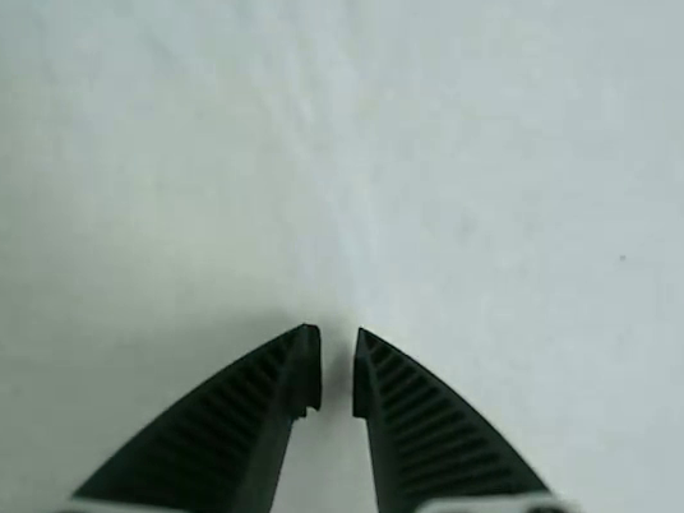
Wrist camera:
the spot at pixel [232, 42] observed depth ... 5.0 inches
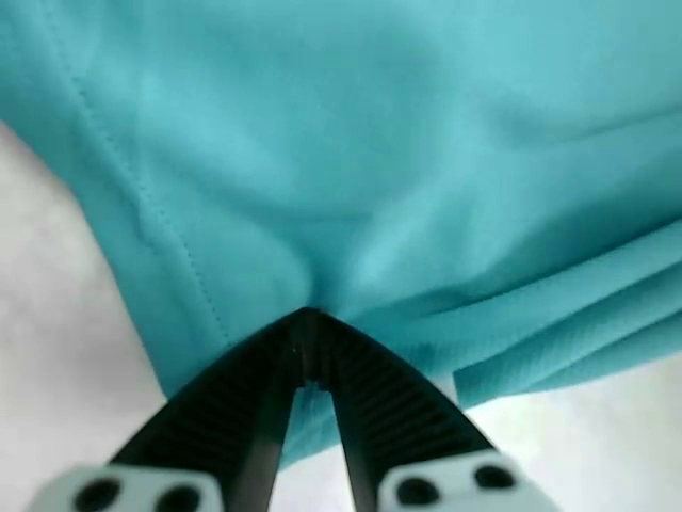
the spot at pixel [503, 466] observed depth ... 3.0 inches
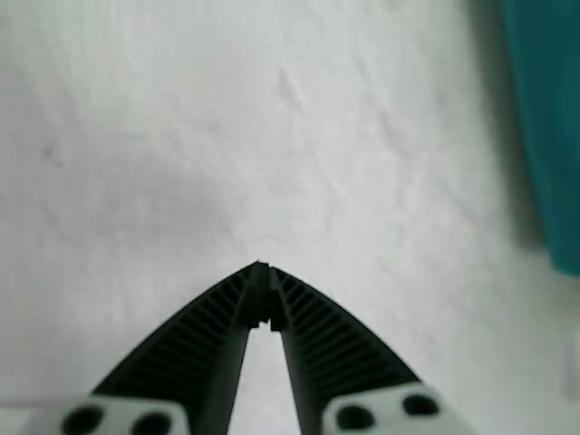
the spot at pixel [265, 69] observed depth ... 5.6 inches
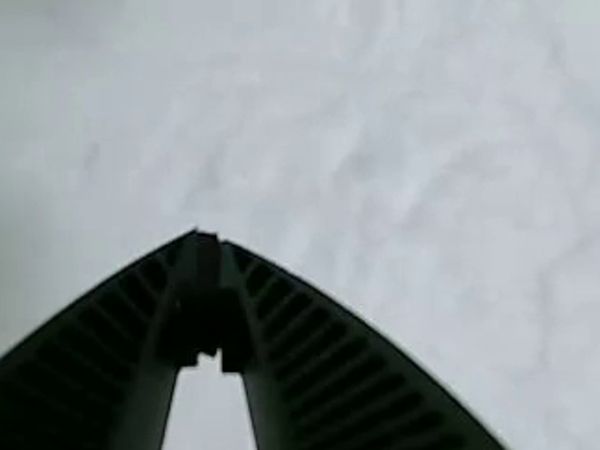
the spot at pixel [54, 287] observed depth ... 7.0 inches
